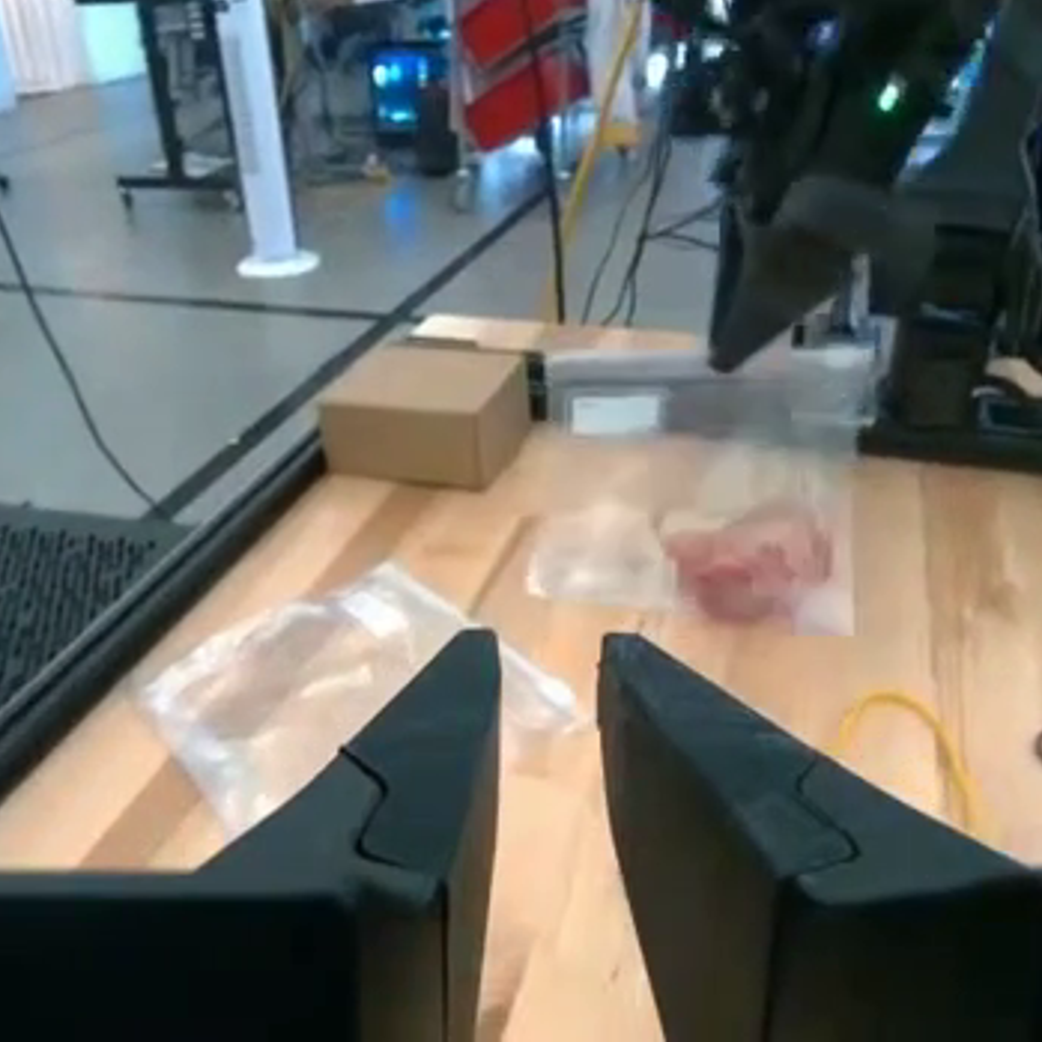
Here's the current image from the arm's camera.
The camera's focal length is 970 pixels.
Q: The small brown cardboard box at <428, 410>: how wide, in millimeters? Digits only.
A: 140
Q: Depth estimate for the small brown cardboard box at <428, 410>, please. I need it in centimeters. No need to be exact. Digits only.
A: 59
